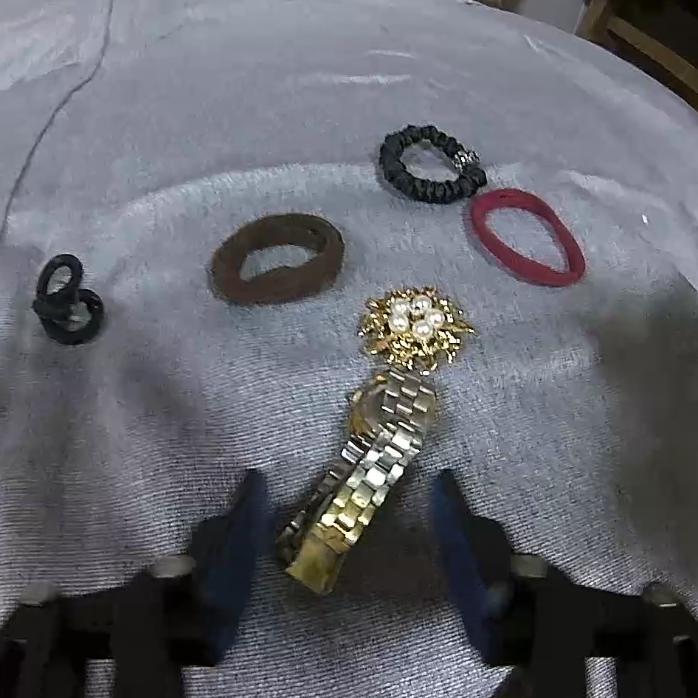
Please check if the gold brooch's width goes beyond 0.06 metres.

No.

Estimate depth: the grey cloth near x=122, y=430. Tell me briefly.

0.132 metres from the camera.

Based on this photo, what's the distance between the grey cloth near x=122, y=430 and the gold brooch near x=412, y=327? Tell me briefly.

About 0.101 metres, straight-line.

